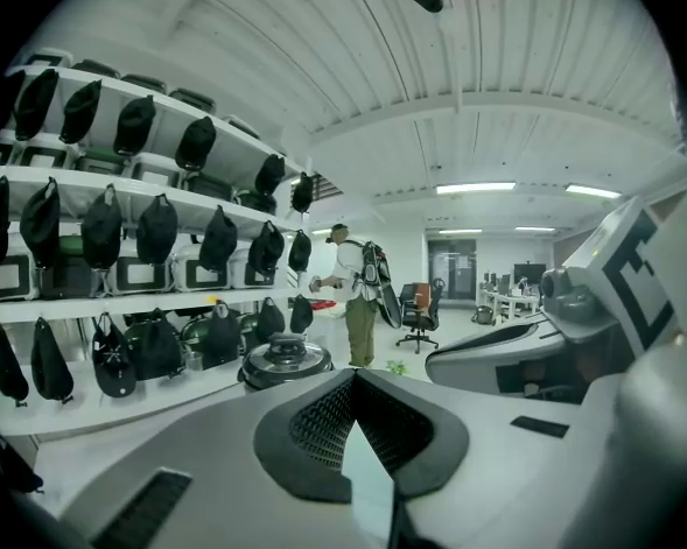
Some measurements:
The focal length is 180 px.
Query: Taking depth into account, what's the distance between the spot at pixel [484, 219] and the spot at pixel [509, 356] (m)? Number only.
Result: 5.445
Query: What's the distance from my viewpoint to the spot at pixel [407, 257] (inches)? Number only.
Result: 165.9
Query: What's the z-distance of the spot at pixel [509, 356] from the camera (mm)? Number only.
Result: 71
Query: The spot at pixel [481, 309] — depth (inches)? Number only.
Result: 133.1
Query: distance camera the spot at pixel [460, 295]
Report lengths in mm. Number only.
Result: 4287
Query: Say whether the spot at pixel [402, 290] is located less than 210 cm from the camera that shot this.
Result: no
